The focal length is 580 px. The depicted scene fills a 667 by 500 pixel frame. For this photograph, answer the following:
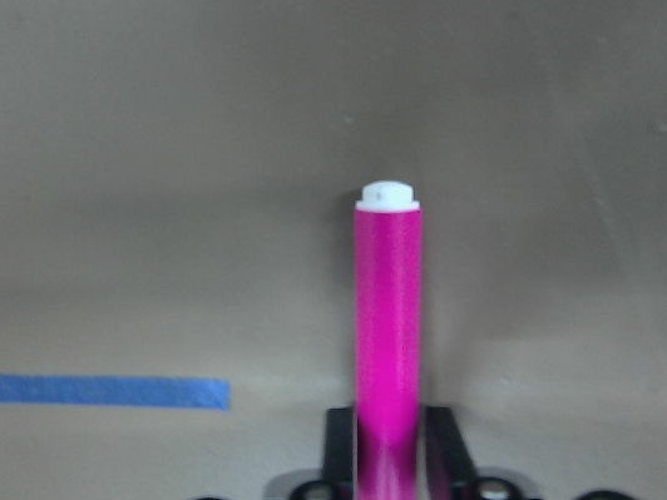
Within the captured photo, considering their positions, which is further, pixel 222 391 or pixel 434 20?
pixel 222 391

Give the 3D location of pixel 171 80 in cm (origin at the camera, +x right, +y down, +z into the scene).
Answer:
(-4.2, -4.3, 14.9)

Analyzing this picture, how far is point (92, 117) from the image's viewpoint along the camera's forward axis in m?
0.156

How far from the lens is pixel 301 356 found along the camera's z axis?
162 millimetres

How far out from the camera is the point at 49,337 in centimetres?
17.9

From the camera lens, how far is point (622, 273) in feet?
0.452

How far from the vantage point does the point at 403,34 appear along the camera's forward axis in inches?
5.26

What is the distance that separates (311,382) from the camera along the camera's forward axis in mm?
164

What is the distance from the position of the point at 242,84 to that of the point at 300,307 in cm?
6.0

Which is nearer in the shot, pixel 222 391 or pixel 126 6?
pixel 126 6

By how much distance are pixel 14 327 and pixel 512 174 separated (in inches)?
6.02

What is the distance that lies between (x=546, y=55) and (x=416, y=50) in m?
0.029

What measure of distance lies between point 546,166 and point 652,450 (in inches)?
3.10

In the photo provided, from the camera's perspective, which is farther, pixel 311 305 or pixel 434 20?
pixel 311 305

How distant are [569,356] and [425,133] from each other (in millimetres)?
67

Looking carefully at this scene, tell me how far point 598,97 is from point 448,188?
39 millimetres

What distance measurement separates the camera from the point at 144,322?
0.170 m

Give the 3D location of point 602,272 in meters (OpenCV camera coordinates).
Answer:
(0.065, 0.005, 0.139)

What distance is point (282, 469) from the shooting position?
0.571 feet

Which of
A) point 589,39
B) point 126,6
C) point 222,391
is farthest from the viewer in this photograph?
point 222,391

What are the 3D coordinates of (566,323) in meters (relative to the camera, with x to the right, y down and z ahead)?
(0.058, 0.018, 0.144)

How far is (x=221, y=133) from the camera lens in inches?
5.90

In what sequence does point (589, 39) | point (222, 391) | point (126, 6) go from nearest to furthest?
1. point (589, 39)
2. point (126, 6)
3. point (222, 391)
